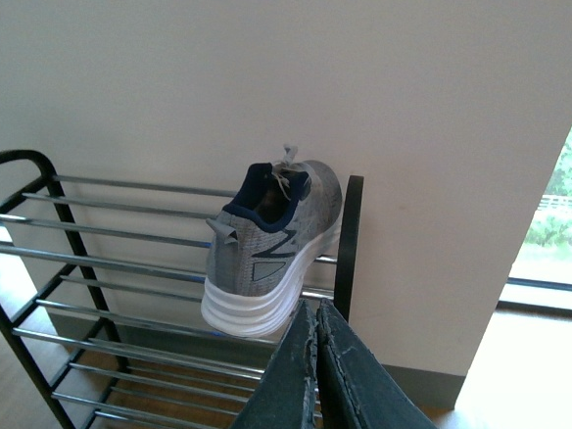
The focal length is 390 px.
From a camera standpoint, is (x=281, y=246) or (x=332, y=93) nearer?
(x=281, y=246)

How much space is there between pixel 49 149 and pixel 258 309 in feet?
1.610

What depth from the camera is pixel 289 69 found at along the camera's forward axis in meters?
0.474

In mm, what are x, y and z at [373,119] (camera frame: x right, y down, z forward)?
(110, -118, 491)

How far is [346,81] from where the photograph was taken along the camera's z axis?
471 mm

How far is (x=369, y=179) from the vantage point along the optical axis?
536 millimetres

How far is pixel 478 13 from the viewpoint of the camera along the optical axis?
1.347ft

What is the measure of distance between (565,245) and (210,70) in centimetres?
111.2

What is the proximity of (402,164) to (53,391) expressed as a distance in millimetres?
686

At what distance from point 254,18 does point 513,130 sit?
335 mm

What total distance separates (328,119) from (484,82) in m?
0.183

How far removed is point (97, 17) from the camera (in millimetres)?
481

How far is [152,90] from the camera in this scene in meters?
0.523

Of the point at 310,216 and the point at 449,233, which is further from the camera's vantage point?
the point at 449,233

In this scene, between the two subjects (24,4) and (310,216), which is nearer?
(310,216)

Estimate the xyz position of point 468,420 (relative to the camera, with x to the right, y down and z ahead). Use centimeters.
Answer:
(38.8, 43.8, 81.3)

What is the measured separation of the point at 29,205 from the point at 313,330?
2.380 ft

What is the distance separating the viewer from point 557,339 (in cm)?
101.8

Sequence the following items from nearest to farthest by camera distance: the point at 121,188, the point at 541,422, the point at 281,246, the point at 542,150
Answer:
the point at 281,246, the point at 542,150, the point at 121,188, the point at 541,422

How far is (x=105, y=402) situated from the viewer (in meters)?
0.846

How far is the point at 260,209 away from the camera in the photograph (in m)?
0.383

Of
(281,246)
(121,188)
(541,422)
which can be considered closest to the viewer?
(281,246)

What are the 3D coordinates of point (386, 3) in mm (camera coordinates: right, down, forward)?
(107, -226, 420)
